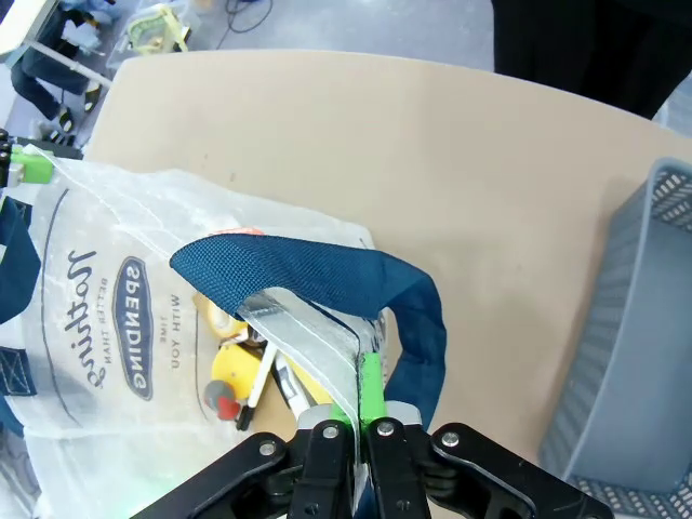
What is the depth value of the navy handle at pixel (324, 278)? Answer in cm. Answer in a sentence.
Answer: Looking through the camera, the navy handle at pixel (324, 278) is about 13.1 cm away.
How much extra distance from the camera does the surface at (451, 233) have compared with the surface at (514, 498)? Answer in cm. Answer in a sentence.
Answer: Subtracting the depth of the surface at (514, 498) from that of the surface at (451, 233) gives 28.4 cm.
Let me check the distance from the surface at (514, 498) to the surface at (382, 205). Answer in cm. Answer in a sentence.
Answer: The vector from the surface at (514, 498) to the surface at (382, 205) has a length of 33.0 cm.
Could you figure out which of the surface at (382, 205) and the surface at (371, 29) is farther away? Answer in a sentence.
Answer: Between the surface at (371, 29) and the surface at (382, 205), the one that lies farther from the camera is the surface at (371, 29).
